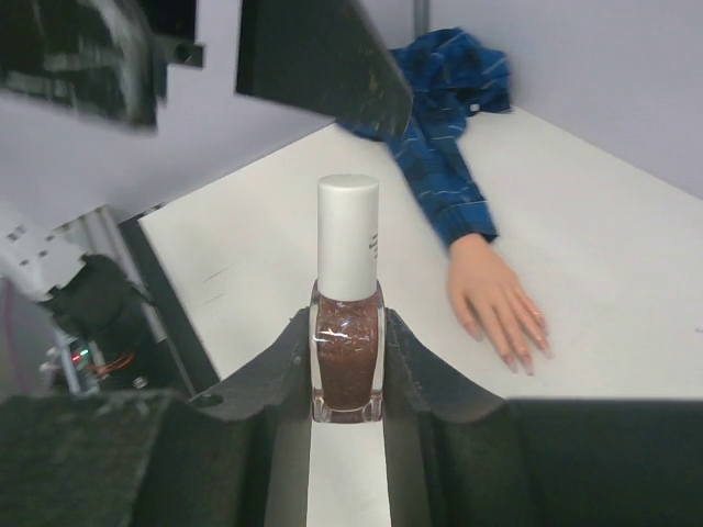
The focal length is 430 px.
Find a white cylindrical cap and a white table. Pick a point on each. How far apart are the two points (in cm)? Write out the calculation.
White cylindrical cap: pixel (347, 236), depth ≈ 11.1 cm
White table: pixel (626, 231), depth ≈ 60.1 cm
Difference across the image ≈ 39.1 cm
Depth difference = 60.1 − 11.1 = 49.0 cm
Total distance = √(difference across the image² + depth difference²) = √(39.1² + 49.0²) = 62.7 cm
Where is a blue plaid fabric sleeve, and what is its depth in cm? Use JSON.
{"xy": [439, 165], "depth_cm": 68.8}
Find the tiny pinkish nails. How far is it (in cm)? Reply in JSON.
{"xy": [525, 360], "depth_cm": 49.0}
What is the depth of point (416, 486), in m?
0.062
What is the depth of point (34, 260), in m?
0.429
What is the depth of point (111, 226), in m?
0.739
